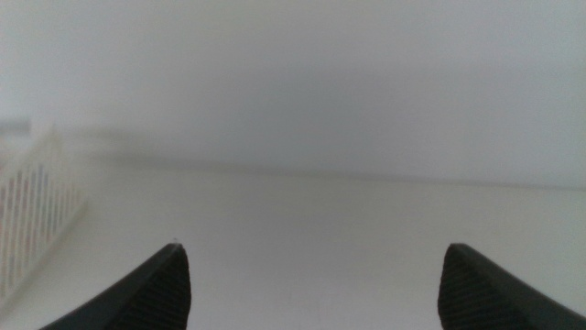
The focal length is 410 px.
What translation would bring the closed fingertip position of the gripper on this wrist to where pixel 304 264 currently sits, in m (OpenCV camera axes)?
(0.015, 0.092, 0.407)

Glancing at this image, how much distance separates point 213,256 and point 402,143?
12.01 inches

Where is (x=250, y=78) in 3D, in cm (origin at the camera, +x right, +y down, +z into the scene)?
(-5.2, -12.5, 58.5)

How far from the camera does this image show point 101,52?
63.0 cm

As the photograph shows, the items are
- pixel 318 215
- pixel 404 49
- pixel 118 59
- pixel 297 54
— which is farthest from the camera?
pixel 118 59

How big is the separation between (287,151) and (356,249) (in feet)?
0.661

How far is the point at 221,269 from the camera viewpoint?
21.38 inches

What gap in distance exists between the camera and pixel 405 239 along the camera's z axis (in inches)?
20.84

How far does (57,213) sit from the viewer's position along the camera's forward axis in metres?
0.638

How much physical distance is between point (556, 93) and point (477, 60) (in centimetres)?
9.9

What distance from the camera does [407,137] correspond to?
1.887 ft

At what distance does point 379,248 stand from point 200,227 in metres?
0.261

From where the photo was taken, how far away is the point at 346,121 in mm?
587

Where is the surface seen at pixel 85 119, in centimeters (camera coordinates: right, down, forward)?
(-35.8, -8.4, 73.9)

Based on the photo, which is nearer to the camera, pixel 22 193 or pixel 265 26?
pixel 265 26

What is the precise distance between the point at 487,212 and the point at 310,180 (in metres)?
0.251

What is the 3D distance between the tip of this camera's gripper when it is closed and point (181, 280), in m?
0.037

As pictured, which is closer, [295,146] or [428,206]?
[428,206]

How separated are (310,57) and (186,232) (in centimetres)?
30.6

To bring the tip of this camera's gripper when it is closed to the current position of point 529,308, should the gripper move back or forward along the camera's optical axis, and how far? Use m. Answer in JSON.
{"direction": "back", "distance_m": 0.038}

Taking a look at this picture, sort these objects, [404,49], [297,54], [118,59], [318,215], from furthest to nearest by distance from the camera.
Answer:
[118,59]
[318,215]
[297,54]
[404,49]

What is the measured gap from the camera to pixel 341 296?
1.576 ft

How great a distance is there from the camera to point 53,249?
0.629 metres

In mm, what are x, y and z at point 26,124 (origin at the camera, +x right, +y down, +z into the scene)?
(-499, -82, 795)

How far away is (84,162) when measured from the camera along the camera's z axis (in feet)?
2.607

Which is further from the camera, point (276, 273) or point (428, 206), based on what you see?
point (428, 206)

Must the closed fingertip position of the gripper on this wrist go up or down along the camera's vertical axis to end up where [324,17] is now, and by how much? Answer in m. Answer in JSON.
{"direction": "up", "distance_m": 0.211}
